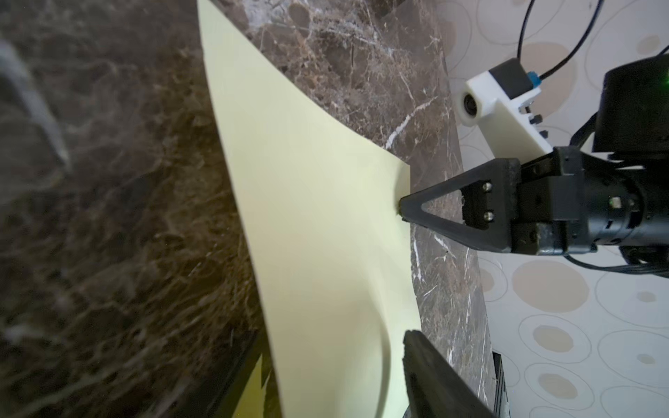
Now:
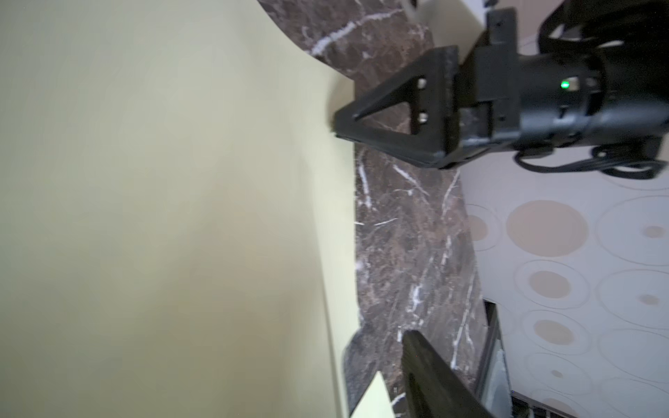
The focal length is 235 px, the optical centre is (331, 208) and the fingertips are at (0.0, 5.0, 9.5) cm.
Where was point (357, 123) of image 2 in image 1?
[425, 212]
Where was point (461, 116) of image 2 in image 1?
[538, 229]
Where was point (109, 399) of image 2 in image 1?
out of view
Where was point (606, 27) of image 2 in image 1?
[634, 158]
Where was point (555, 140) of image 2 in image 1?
[599, 242]
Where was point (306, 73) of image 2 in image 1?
[382, 166]
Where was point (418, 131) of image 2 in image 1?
[486, 228]
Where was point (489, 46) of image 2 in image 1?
[560, 176]
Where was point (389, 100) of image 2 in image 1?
[452, 192]
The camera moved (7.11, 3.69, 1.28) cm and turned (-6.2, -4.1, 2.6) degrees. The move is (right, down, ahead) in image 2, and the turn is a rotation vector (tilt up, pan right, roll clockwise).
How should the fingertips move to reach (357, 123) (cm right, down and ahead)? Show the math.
Match in image 1: (425, 212)
Lens distortion: small
Without the rotation = (425, 212) rotated by (6.2, 4.1, -2.6) degrees = (445, 181)
Disparity in x = 445 - 357 = 88 px
Pixels from centre = 445 - 331 = 114 px
Depth = (focal length · move right - pixels from centre · move ahead) / disparity = (235 · 7.11 - 114 · 1.28) / 88 = (1670.85 - 145.92) / 88 = 1524.93 / 88 = 17.3 cm
Right of the camera ≈ 1.9 cm
Down from the camera ≈ -5.9 cm
Offset = (right, down, depth) - fingertips = (1.9, -5.9, 17.3) - (0.0, 5.0, 9.5) = (1.9, -10.9, 7.8) cm
Would closing now pinch that exact spot? no
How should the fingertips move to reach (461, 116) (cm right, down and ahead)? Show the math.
Match in image 1: (538, 229)
Lens distortion: small
Without the rotation = (538, 229) rotated by (6.2, 4.1, -2.6) degrees = (570, 194)
Disparity in x = 570 - 461 = 109 px
Pixels from centre = 570 - 331 = 239 px
Depth = (focal length · move right - pixels from centre · move ahead) / disparity = (235 · 7.11 - 239 · 1.28) / 109 = (1670.85 - 305.92) / 109 = 1364.93 / 109 = 12.5 cm
Right of the camera ≈ 6.9 cm
Down from the camera ≈ -4.6 cm
Offset = (right, down, depth) - fingertips = (6.9, -4.6, 12.5) - (0.0, 5.0, 9.5) = (6.9, -9.6, 3.0) cm
Would closing now pinch that exact spot? no
